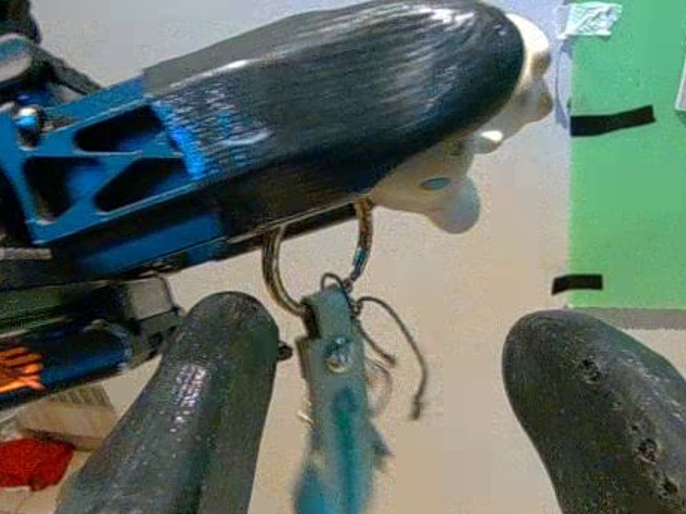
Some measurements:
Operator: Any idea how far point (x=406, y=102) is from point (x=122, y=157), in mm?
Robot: Approximately 42 mm
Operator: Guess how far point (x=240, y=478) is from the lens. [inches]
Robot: Approximately 2.9 in
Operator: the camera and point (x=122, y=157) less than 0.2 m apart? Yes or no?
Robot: Yes
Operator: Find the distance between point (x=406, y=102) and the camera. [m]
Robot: Approximately 0.088 m
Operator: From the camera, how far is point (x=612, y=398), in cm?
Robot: Approximately 7.1 cm
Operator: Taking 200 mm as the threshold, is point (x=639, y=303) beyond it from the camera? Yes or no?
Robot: Yes
